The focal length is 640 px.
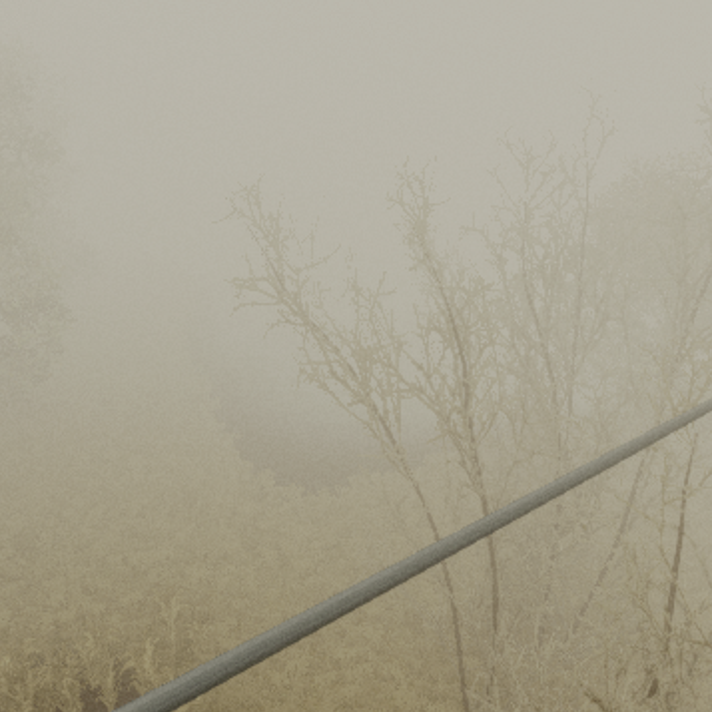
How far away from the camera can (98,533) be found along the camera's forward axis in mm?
20164

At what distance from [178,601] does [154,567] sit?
338 centimetres

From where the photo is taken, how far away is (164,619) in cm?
1542

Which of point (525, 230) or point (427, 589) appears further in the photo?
point (427, 589)

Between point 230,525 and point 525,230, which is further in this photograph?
point 230,525

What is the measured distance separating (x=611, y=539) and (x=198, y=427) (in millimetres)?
16989

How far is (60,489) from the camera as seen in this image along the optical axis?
22.9 meters

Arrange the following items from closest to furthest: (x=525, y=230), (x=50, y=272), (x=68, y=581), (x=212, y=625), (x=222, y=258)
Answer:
(x=525, y=230) → (x=212, y=625) → (x=68, y=581) → (x=50, y=272) → (x=222, y=258)

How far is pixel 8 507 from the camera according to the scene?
70.7 ft

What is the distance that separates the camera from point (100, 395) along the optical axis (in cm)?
3162

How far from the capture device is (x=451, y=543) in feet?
6.84

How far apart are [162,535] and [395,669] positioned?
9502 mm

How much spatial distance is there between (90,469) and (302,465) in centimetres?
818

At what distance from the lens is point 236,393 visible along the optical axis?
33.0 metres

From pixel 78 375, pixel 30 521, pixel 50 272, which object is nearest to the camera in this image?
pixel 30 521

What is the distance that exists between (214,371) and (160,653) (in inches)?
879

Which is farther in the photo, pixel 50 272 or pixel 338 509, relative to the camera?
pixel 50 272

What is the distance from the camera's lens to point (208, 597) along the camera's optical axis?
17.1m

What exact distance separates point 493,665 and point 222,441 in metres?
16.9
